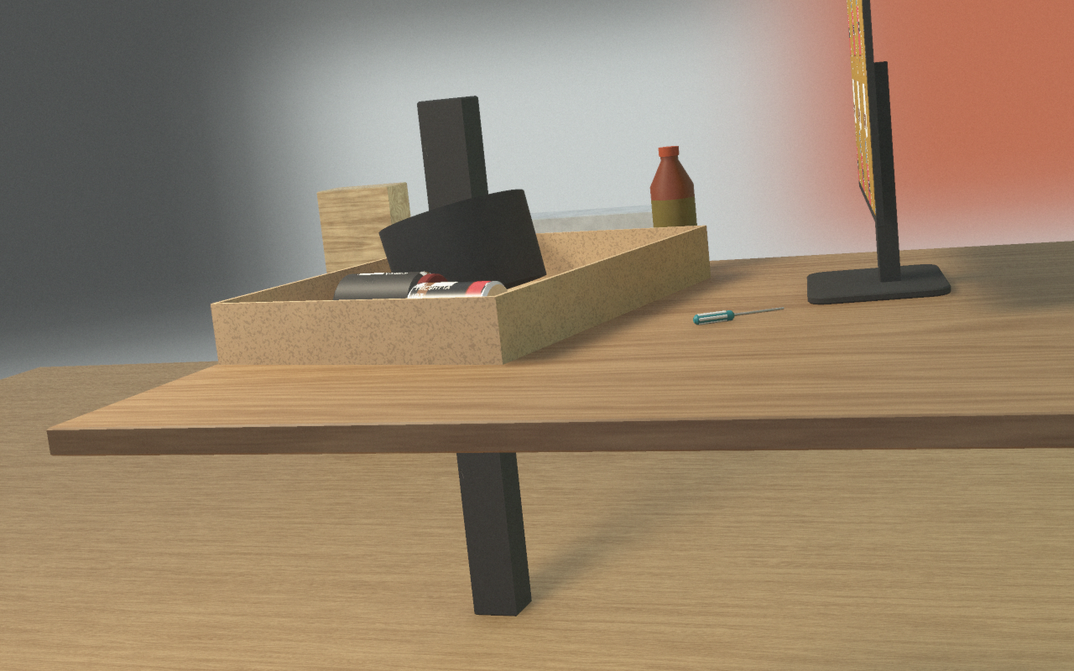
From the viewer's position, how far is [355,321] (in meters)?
1.73

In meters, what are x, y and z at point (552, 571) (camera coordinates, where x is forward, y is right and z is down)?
(3.804, 0.039, 0.593)

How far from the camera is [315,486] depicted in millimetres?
4906

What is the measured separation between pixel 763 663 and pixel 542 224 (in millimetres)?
2295

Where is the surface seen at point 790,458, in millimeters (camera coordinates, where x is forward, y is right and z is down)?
(4647, 778, 377)

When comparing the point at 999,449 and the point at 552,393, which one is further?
the point at 999,449

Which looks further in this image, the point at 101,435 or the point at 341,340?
the point at 341,340

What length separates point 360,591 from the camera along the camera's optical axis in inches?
149.63

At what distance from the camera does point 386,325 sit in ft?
5.62

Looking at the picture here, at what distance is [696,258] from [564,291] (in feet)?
1.30

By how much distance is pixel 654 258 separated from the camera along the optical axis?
6.543 ft

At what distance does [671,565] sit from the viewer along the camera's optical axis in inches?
147.82

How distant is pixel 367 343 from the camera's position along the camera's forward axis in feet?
5.68

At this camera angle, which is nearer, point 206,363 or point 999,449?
point 999,449

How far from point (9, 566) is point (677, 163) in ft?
9.46

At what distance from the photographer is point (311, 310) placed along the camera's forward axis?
69.25 inches

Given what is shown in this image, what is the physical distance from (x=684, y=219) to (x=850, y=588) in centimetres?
154.8
